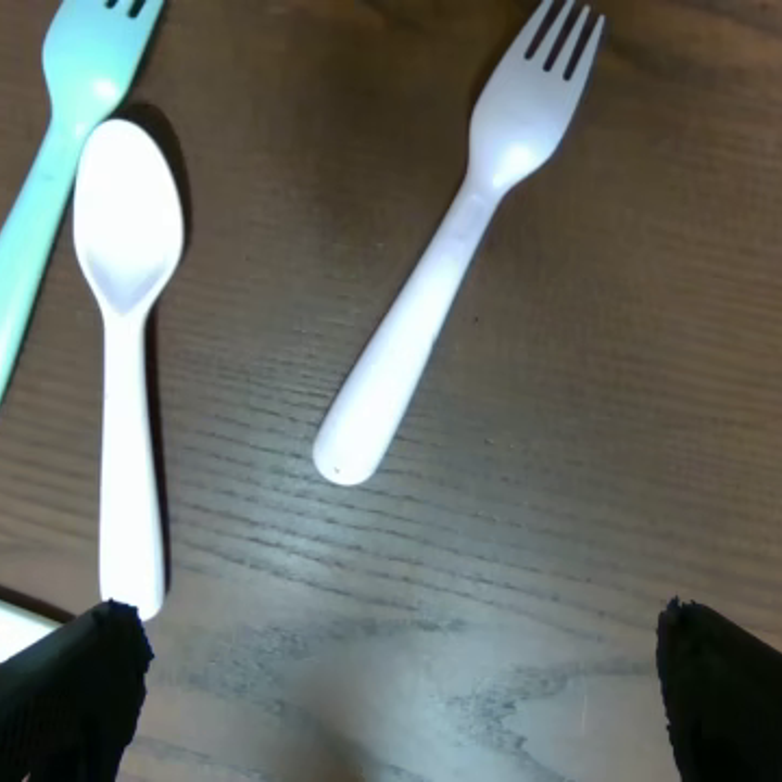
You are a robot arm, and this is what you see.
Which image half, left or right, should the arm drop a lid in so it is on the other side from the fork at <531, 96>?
left
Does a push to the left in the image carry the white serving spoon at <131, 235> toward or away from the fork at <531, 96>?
away from
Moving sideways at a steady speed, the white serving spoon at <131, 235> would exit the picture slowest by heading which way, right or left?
right
